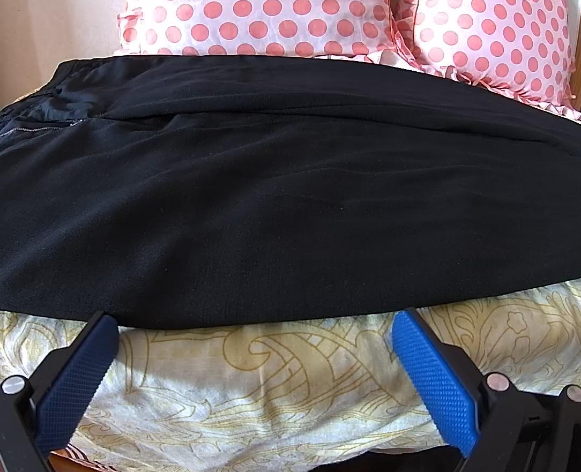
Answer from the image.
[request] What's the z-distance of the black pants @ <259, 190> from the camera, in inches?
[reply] Somewhere near 6.7 in.
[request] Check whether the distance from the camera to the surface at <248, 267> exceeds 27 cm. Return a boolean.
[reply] false
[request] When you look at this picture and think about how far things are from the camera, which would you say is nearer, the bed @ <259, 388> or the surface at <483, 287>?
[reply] The closer one is the bed @ <259, 388>.
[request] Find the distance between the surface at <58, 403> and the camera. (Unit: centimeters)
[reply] Looks like 5.9 cm.
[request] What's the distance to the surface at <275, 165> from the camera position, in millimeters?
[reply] Looks like 191 mm.
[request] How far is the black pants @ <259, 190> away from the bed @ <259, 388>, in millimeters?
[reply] Approximately 101 mm.
